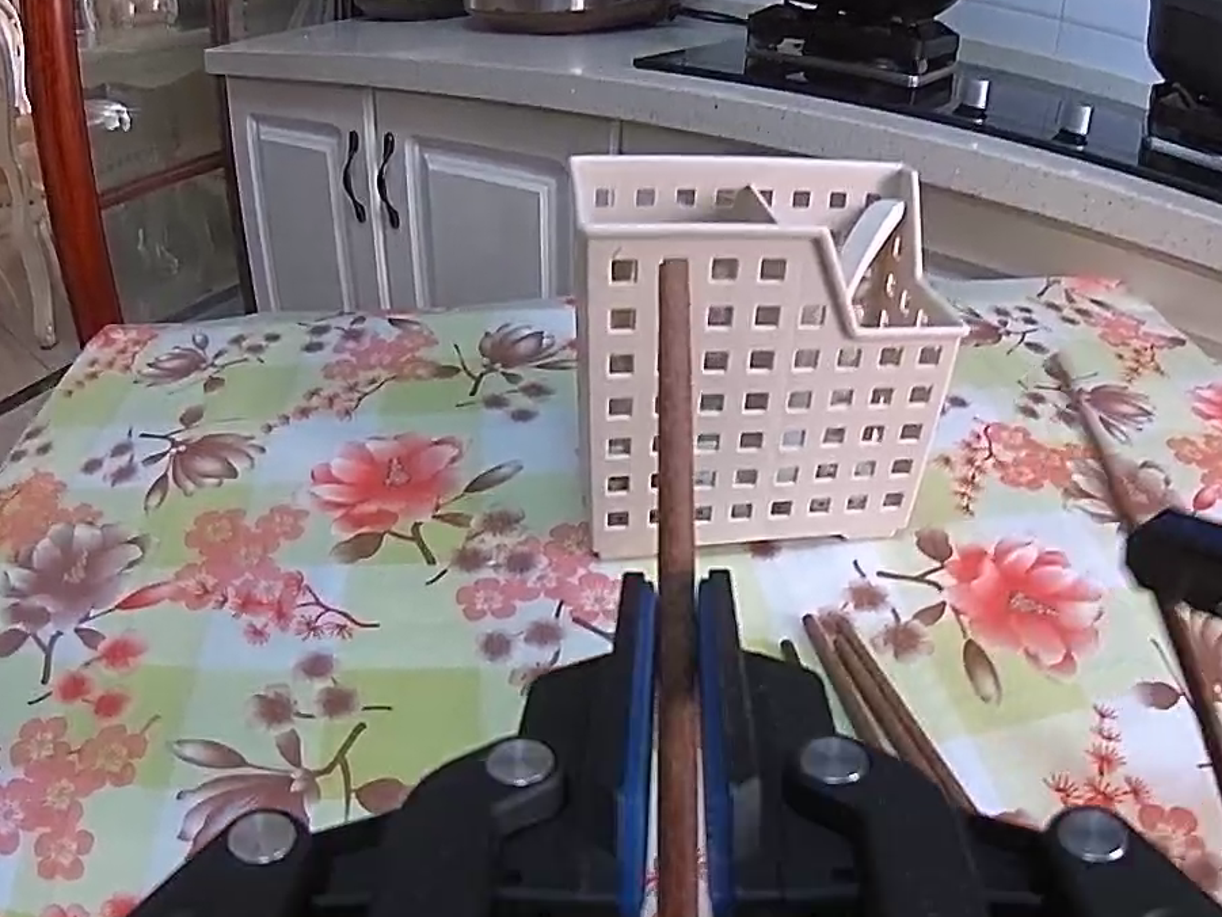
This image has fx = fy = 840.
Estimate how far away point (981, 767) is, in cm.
26.1
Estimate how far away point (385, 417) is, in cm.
42.5
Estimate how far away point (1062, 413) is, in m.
0.469
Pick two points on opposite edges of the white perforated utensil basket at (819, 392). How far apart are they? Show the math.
Physical size: about 16.1 cm
Opposite edges: (764, 158), (779, 539)
Size in the image = sqrt((779 - 764)^2 + (539 - 158)^2) = 381 px
